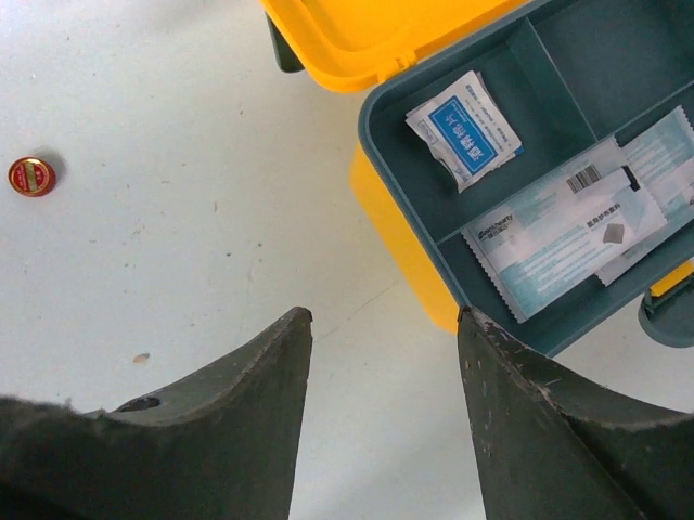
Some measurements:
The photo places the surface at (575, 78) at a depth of 25.0 centimetres.
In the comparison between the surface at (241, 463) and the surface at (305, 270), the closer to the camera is the surface at (241, 463).
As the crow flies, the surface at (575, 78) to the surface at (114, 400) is 35.5 centimetres.
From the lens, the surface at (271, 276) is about 33.8 centimetres away.
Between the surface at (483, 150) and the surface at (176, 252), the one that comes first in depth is the surface at (483, 150).
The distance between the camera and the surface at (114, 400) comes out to 32.8 centimetres.
